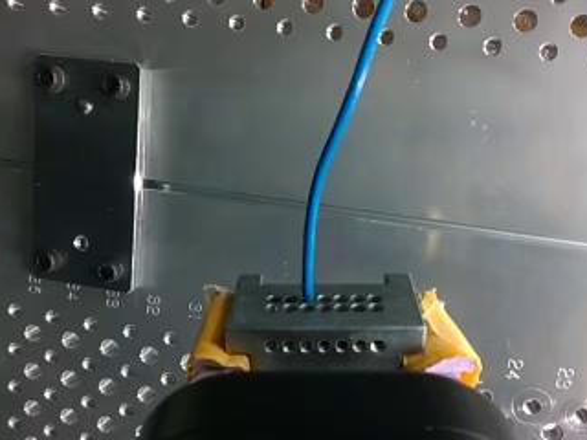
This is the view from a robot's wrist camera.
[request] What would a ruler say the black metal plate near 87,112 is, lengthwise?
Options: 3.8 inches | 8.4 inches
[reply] 3.8 inches
